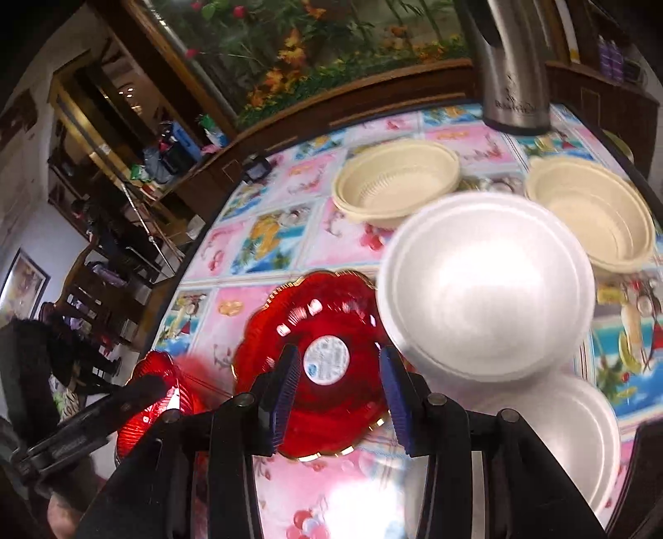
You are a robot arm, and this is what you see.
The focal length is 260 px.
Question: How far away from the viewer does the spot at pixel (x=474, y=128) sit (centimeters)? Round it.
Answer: Maybe 32 centimeters.

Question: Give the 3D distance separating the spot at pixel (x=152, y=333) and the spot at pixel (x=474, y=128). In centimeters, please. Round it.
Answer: Roughly 69 centimeters.

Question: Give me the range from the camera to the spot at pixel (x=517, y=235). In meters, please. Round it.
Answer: About 0.16 meters.

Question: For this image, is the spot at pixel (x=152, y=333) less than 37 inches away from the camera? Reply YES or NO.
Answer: YES

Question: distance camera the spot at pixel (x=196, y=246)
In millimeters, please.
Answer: That's 495 millimeters.

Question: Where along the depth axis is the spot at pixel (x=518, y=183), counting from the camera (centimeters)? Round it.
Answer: I'd estimate 23 centimeters.

